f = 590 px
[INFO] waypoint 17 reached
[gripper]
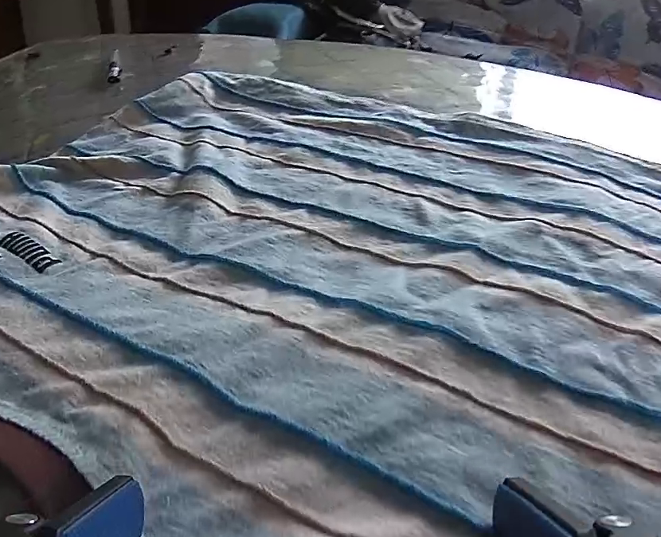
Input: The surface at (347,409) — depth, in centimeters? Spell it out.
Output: Eighteen centimetres
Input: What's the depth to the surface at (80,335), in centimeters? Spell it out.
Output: Twenty-one centimetres
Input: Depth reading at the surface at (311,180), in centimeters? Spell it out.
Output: Thirty-three centimetres
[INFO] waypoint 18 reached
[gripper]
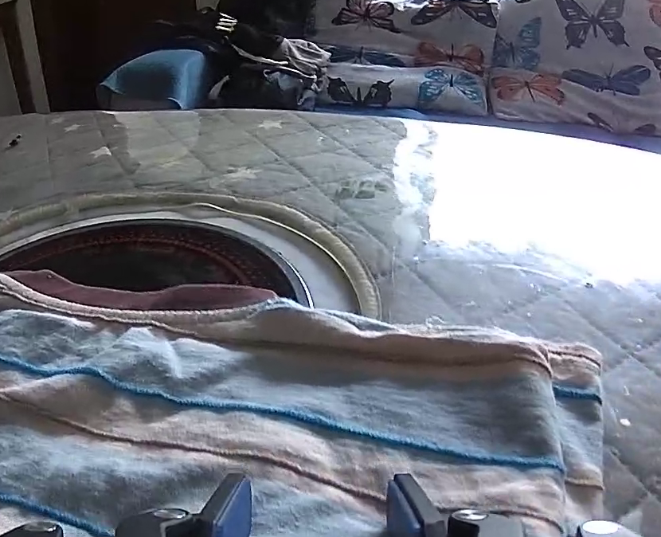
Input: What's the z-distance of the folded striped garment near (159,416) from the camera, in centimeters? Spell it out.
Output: Twenty centimetres
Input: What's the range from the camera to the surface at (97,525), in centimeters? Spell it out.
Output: Sixteen centimetres
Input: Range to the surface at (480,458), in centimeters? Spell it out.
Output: Seventeen centimetres
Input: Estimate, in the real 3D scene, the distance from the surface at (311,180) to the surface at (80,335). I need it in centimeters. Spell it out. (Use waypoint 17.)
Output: Seventeen centimetres
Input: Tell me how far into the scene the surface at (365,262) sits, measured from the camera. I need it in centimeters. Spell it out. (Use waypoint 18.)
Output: Thirty centimetres
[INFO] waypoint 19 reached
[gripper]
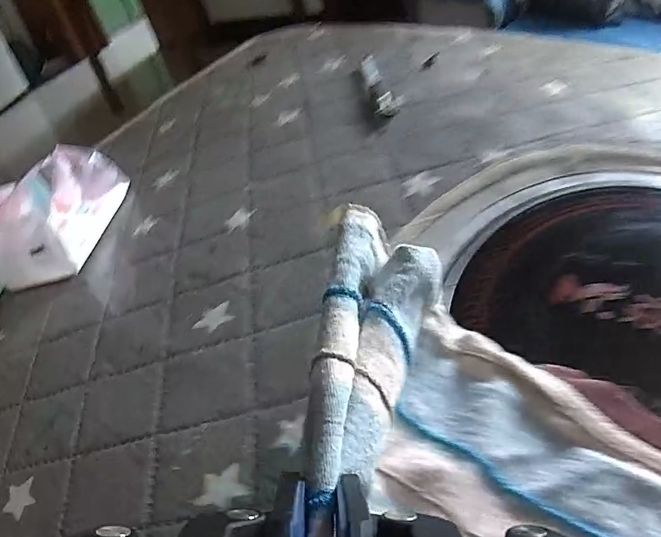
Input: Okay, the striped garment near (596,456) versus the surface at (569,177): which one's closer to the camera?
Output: The striped garment near (596,456)
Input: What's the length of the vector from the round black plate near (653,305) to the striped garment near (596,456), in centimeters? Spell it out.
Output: Eleven centimetres
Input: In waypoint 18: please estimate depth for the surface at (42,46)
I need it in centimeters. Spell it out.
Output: Two hundred thirty-nine centimetres
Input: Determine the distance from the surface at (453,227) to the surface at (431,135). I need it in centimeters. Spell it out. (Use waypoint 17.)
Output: Twelve centimetres
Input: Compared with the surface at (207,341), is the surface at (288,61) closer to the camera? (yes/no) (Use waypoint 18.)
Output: No
